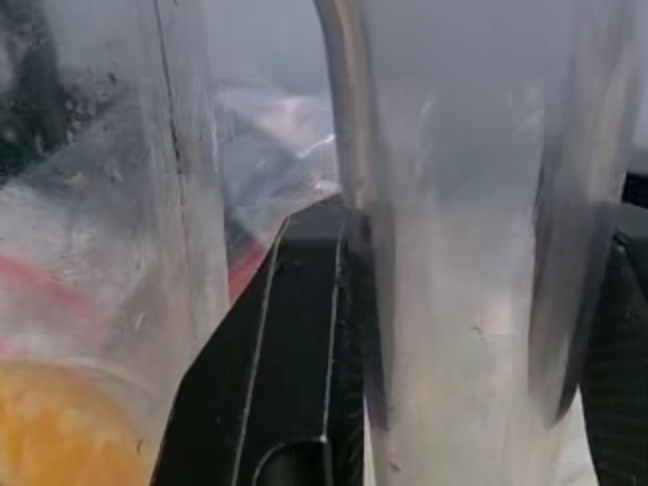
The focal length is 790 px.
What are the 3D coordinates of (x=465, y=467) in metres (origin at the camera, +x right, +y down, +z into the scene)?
(0.016, 0.025, 0.090)

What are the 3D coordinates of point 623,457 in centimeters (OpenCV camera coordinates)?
(2.9, 2.0, 7.7)

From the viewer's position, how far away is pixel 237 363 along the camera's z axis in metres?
0.066

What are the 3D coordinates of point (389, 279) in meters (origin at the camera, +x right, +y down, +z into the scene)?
(0.006, 0.003, 0.079)

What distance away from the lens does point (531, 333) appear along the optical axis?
7.7 cm

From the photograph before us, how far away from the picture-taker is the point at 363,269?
0.080 meters

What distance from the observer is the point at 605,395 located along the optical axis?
7.9cm

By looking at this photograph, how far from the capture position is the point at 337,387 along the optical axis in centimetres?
6.6

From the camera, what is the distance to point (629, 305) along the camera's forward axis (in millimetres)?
71

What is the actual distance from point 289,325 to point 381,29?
0.092ft

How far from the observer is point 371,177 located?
0.077 metres

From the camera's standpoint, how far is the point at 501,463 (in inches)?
3.50

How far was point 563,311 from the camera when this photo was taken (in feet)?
0.252
